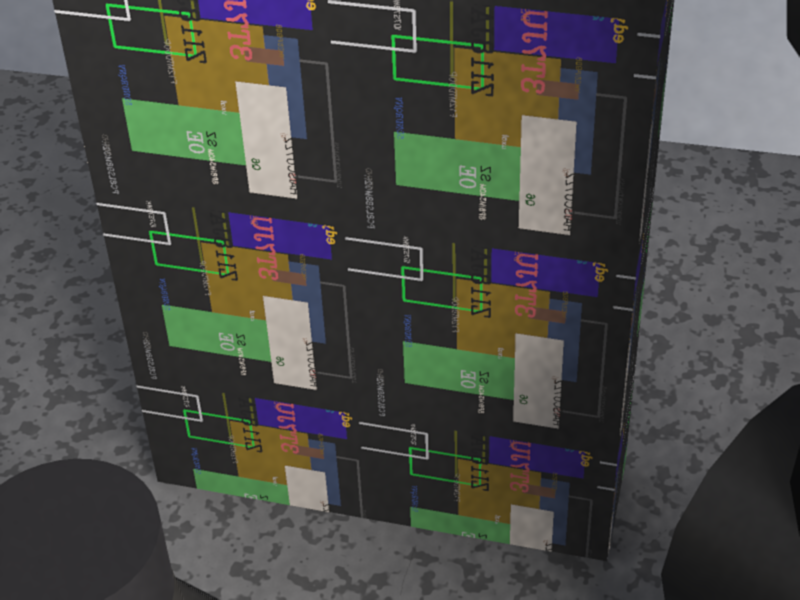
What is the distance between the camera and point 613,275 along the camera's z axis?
498 mm

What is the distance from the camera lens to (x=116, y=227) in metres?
0.541

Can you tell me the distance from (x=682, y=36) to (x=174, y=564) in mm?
1874

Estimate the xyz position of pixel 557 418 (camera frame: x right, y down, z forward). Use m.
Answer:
(0.059, 0.044, 0.551)

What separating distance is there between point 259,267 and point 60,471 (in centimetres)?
30.6

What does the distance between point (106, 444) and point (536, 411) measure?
21.1 centimetres

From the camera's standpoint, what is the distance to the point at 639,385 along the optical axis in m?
0.674

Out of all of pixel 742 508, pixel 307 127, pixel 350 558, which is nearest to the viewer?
pixel 742 508

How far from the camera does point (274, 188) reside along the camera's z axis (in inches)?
20.06

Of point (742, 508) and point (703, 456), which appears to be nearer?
point (742, 508)

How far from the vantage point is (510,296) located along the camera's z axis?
51.6cm

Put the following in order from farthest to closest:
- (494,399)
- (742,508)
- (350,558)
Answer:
(350,558), (494,399), (742,508)

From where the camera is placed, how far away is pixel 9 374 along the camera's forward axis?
2.270 feet

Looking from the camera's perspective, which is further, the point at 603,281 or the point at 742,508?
the point at 603,281

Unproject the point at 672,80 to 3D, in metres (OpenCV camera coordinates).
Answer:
(0.412, -0.332, 2.237)

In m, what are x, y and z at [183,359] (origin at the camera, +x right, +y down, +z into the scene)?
(-0.085, 0.023, 0.581)

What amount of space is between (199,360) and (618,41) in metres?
0.225

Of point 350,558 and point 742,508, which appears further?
point 350,558

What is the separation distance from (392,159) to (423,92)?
0.099 ft

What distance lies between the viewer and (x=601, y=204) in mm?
479

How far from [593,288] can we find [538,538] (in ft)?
0.460

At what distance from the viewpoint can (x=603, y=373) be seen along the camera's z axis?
0.530 metres

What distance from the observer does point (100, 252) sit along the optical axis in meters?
0.755
